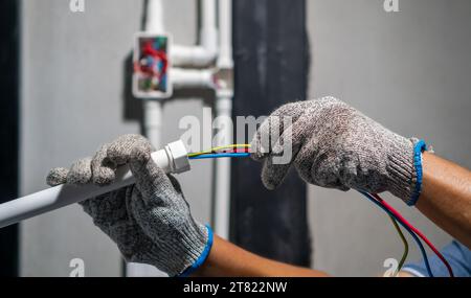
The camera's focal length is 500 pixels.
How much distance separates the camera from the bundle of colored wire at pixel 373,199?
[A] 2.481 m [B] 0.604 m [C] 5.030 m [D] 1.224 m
B
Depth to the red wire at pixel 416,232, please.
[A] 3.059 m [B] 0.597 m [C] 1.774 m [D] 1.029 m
B
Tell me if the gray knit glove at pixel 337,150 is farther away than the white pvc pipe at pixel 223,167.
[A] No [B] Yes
A
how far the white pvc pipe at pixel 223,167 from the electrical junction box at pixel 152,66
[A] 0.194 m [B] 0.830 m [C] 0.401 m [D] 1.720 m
A
